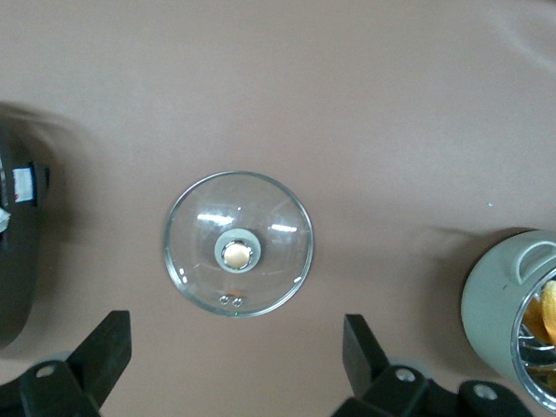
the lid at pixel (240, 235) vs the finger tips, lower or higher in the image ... higher
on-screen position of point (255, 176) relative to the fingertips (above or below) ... above
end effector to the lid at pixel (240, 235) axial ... 41 cm
